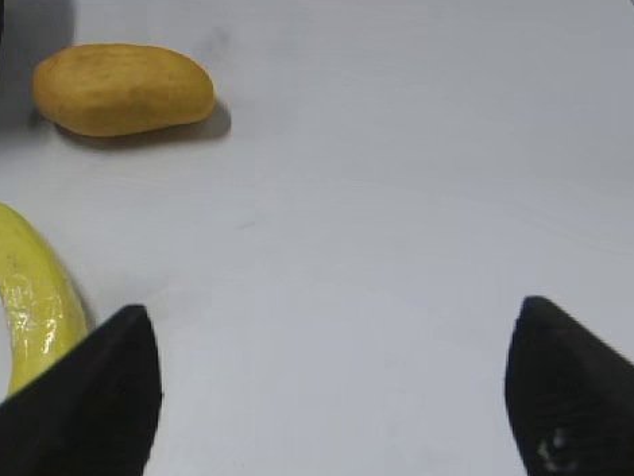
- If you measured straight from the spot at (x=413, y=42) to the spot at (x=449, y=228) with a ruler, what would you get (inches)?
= 6.6
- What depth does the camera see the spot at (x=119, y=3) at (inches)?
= 21.2
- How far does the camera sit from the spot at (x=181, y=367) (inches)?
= 13.9
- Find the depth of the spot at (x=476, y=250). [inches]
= 15.0
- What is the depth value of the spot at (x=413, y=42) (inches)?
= 19.1
